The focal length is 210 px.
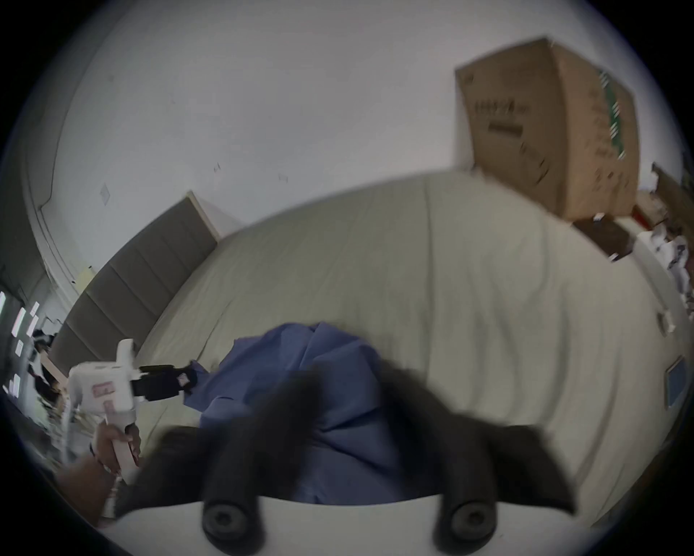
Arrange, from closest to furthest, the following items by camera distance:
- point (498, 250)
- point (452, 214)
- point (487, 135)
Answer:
point (498, 250), point (452, 214), point (487, 135)

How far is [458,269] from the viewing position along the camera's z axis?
0.337 metres

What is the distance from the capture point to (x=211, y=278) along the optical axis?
698 millimetres

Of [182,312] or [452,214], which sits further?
[182,312]

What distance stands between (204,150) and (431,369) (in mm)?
1316

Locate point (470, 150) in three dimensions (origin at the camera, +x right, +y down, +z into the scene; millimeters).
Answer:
(588, -609, 742)

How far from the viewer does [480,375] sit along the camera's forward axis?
0.652 feet

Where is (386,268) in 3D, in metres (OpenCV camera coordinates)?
(0.079, -0.020, 0.401)

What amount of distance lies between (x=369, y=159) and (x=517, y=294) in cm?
83.5

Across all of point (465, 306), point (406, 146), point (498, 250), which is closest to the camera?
point (465, 306)

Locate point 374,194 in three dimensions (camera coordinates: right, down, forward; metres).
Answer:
(0.108, -0.326, 0.756)

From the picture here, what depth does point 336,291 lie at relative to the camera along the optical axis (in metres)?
0.399

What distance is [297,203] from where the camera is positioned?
3.306 ft

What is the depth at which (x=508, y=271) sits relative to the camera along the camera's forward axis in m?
0.293

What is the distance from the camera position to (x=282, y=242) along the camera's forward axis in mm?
679

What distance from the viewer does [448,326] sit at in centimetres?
26.6

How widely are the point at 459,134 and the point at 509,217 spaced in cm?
59.9

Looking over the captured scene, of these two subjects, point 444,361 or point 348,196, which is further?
point 348,196

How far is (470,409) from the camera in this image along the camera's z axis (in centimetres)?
17.5

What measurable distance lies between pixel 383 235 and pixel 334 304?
0.754 feet

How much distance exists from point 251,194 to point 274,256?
60.4cm

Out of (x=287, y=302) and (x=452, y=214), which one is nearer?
(x=287, y=302)

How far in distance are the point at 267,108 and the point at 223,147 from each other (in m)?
0.313
